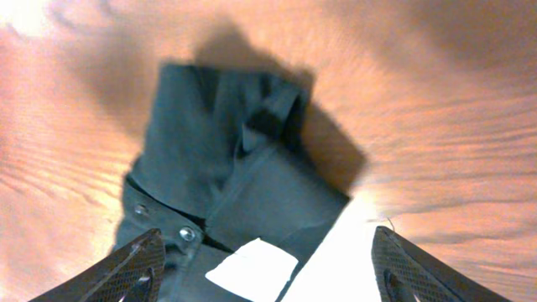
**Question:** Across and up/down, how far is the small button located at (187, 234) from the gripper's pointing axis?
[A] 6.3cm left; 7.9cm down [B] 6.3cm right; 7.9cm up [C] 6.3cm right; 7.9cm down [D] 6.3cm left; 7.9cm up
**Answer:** A

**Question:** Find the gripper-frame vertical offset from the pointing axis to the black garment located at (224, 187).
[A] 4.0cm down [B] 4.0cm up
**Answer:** A

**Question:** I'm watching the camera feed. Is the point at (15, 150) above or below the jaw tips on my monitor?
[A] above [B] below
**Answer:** A

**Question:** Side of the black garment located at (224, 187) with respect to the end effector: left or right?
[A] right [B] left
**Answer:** B

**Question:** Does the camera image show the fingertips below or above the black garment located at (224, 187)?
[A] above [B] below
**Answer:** B

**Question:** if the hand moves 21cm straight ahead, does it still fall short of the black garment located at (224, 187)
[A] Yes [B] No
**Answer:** B

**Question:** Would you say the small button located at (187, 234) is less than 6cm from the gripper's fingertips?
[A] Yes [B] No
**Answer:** B

